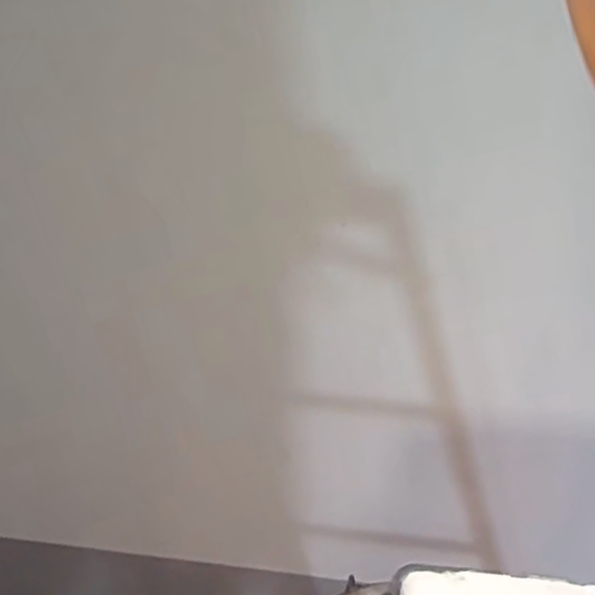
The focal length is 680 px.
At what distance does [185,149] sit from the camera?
1.347 meters

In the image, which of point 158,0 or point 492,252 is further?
point 158,0

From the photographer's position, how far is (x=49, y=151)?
141.8cm

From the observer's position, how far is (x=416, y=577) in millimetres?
587

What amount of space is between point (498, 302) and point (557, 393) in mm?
197

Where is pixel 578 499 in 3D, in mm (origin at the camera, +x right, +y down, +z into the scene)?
(529, 380, 1186)

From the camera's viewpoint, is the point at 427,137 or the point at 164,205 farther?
the point at 164,205

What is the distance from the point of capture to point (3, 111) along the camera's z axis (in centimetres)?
140.4

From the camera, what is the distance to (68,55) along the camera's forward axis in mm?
1304

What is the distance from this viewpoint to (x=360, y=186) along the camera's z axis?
107.9 centimetres

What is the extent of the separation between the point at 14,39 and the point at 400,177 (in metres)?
0.727

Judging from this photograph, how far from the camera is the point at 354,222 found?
110.4cm

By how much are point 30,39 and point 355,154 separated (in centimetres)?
63.1

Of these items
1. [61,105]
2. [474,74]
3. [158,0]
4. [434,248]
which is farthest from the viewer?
[61,105]

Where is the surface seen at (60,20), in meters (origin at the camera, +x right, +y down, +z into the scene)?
(-0.387, -0.475, 1.271)

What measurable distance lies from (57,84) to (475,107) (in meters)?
0.782

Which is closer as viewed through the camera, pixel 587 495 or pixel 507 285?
pixel 507 285

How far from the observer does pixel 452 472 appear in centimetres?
132.8

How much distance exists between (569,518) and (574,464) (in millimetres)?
138

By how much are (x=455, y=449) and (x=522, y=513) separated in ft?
0.601

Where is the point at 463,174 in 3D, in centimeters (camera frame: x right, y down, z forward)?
(26.3, -19.2, 102.5)

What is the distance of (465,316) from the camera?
110.2 centimetres

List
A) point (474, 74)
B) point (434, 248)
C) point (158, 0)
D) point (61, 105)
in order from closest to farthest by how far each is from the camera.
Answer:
point (474, 74) < point (434, 248) < point (158, 0) < point (61, 105)
